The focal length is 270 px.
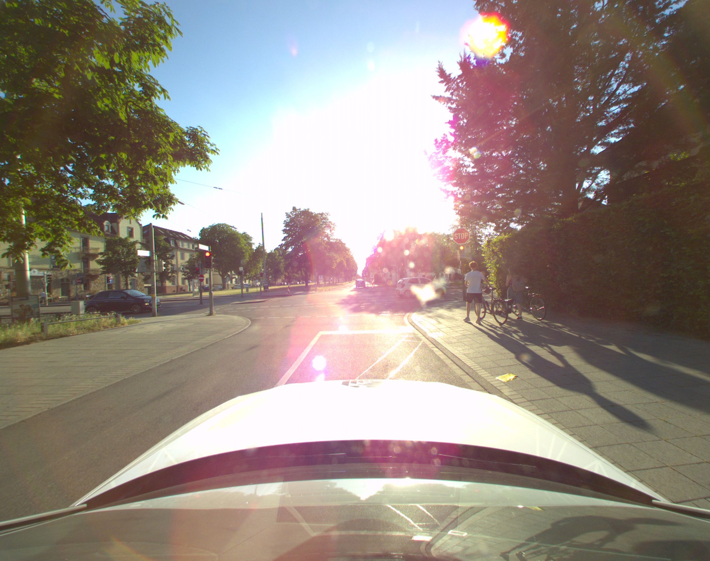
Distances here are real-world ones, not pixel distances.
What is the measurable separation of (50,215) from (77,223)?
0.61 meters

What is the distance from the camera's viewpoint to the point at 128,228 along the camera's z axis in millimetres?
54042

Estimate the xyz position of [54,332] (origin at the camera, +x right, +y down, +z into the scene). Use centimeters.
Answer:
(-852, 147, 742)

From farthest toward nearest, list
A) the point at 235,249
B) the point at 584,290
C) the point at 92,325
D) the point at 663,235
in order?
the point at 235,249
the point at 92,325
the point at 584,290
the point at 663,235

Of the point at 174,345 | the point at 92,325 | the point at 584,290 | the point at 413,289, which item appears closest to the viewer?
the point at 174,345

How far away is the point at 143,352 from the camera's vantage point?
5.74 m

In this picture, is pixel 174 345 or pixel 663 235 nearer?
pixel 663 235

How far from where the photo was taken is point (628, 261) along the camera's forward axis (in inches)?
232

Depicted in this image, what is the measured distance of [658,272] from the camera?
5325 mm

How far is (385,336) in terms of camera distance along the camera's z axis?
7.18 m

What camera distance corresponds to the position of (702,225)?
4.52 metres

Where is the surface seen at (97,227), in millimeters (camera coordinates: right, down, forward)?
(-8886, -1709, 9001)

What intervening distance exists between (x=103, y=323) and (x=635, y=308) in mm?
15088

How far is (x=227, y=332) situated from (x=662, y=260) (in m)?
10.6

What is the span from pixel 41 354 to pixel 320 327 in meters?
6.28

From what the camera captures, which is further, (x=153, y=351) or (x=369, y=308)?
(x=369, y=308)

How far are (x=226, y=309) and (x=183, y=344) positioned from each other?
10175 millimetres

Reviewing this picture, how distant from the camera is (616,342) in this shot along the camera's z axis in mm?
4995

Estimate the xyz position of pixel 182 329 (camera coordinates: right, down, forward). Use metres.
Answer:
(-5.64, 1.59, 8.46)

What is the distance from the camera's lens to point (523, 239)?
30.8 ft

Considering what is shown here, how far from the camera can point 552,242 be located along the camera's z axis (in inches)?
314

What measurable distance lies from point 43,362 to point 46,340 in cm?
283
